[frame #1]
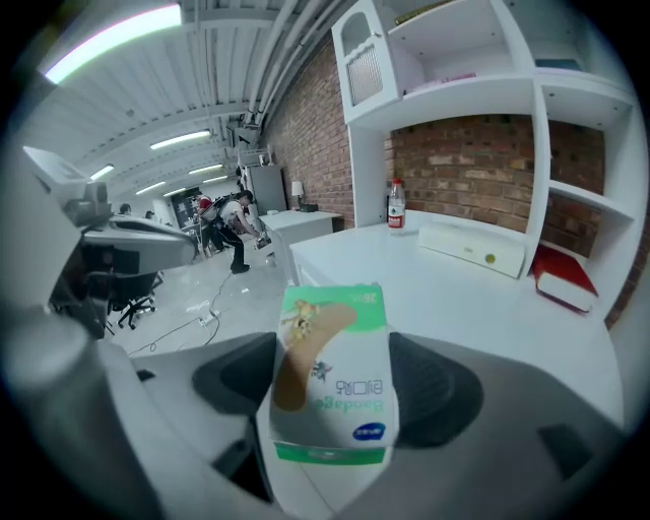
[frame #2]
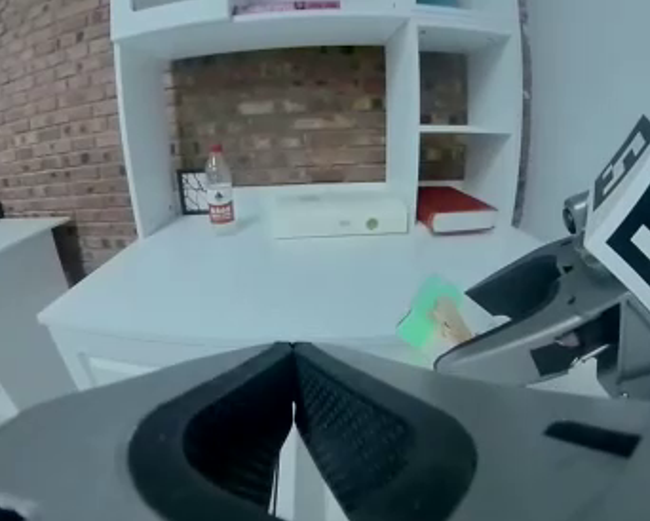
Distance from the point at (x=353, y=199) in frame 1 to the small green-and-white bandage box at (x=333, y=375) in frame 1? 126.0 centimetres
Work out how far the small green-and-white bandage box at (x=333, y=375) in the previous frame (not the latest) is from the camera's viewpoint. 7.1 centimetres
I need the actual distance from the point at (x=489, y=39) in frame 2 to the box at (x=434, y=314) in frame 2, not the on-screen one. 76.2 centimetres
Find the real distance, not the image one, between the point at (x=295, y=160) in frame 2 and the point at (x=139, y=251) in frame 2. 55.9 centimetres
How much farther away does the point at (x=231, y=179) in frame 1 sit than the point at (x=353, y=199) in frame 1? 315.8 centimetres
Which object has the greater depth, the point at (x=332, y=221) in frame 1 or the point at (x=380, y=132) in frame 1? the point at (x=332, y=221) in frame 1
